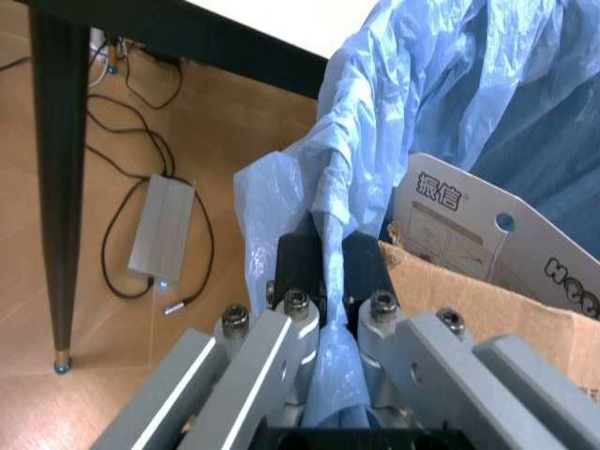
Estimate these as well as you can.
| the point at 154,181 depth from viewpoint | 923 mm. |
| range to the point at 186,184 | 1014 mm. |
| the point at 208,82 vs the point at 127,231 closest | The point at 127,231. |
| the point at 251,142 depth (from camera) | 1223 mm. |
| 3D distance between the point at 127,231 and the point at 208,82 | 599 mm. |
